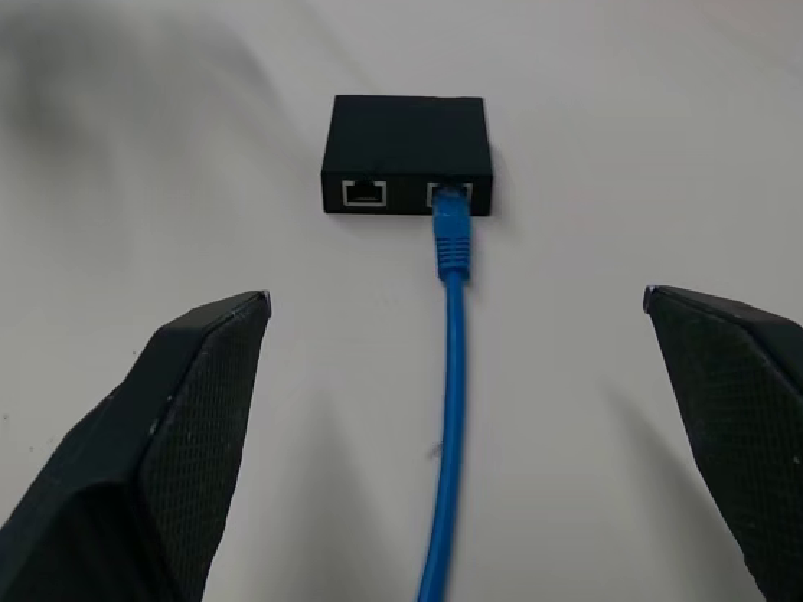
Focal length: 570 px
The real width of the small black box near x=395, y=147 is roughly 5.4 centimetres.
